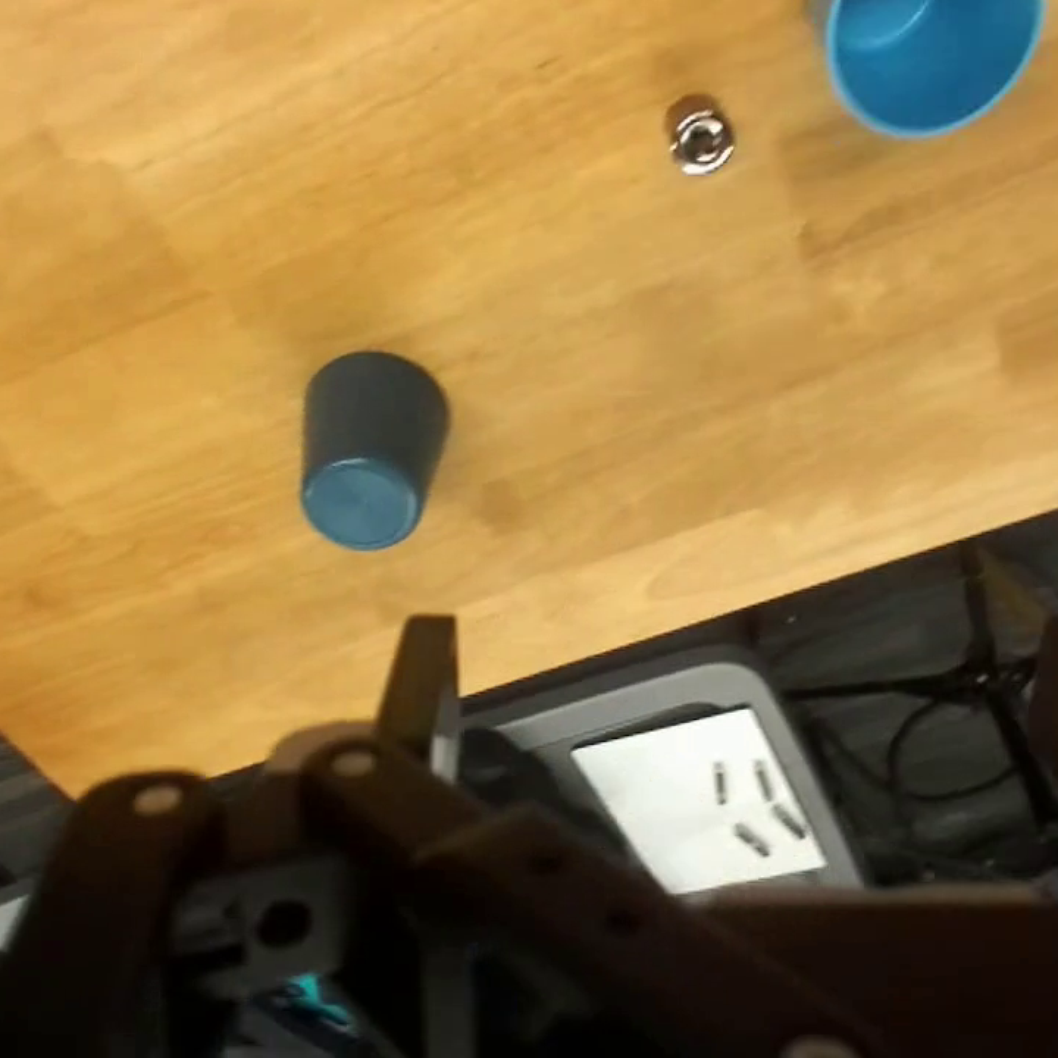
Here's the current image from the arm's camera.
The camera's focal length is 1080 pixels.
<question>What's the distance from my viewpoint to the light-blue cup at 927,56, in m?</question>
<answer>0.434 m</answer>
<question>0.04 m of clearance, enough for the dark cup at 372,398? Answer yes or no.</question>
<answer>no</answer>
